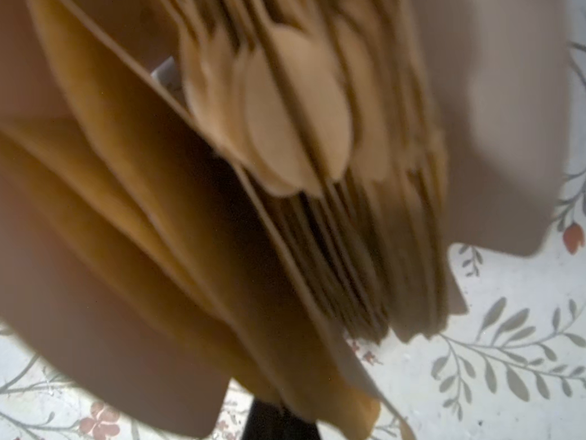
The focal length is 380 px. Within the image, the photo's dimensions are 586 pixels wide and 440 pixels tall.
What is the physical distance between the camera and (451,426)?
0.16 meters

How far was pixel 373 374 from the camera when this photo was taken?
155 millimetres

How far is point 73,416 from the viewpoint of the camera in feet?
0.52

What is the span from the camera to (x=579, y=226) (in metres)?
0.14

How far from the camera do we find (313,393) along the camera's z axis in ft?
0.25

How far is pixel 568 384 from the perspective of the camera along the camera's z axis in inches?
6.11

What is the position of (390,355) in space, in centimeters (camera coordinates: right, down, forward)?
(3.7, 4.8, 15.3)

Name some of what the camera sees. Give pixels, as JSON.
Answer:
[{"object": "coffee filter", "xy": [137, 273]}]

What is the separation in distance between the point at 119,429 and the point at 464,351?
0.14 meters

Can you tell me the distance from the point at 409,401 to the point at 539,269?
2.70 inches

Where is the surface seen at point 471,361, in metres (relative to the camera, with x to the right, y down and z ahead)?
(0.069, 0.050, 0.154)

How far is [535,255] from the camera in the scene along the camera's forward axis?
147 mm

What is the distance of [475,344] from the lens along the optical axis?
15.3 cm

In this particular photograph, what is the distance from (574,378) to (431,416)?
56 mm
